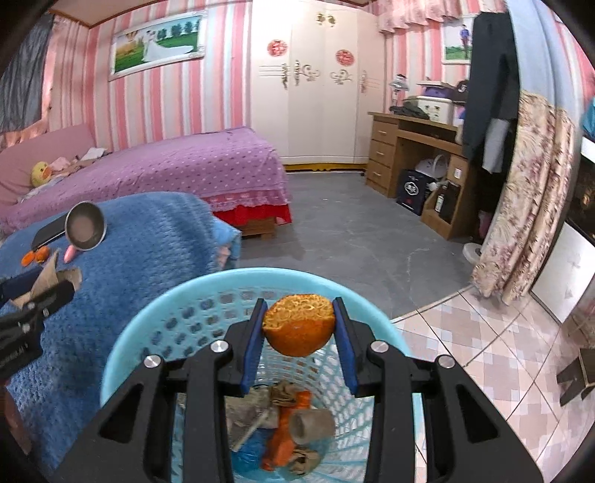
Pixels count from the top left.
range delta the surface at (x=168, y=129) minus the surface at (x=202, y=137):
646 millimetres
the basket seen at (x=193, y=298) / the surface at (x=168, y=129) distance:
2939 millimetres
camera range to the basket seen at (x=193, y=298):
213 millimetres
more remote of the surface at (x=385, y=148) and the surface at (x=473, y=294):
the surface at (x=385, y=148)
